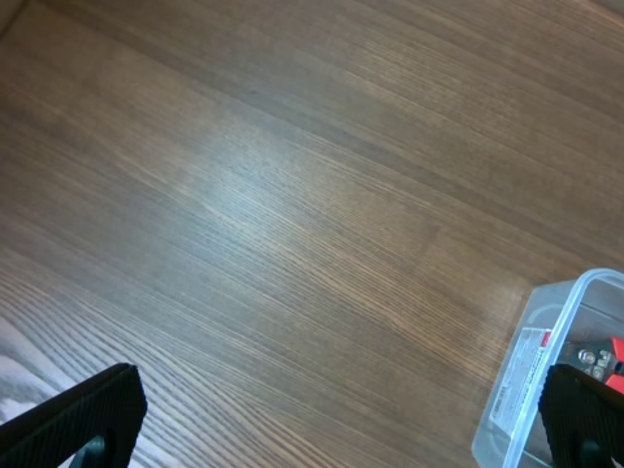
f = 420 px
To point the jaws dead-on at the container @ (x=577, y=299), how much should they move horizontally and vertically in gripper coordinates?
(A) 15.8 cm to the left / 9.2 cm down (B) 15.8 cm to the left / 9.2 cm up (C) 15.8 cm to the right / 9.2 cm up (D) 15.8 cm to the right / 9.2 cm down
D
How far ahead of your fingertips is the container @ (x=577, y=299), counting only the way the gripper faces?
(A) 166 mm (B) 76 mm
A
